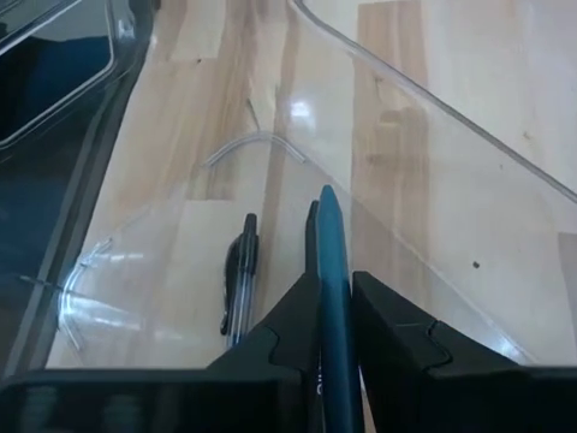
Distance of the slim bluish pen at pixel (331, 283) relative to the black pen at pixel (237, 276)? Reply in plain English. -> Going straight from the black pen at pixel (237, 276) to the slim bluish pen at pixel (331, 283) covers 8.3 cm.
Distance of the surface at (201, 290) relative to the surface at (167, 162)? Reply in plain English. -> Going straight from the surface at (167, 162) to the surface at (201, 290) covers 7.9 cm.
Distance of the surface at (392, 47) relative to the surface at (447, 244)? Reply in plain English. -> Going straight from the surface at (447, 244) to the surface at (392, 47) covers 12.2 cm.
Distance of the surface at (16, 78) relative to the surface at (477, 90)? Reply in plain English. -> Going straight from the surface at (477, 90) to the surface at (16, 78) covers 59.9 cm.
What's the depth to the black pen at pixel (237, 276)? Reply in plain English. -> The depth of the black pen at pixel (237, 276) is 17.7 cm.
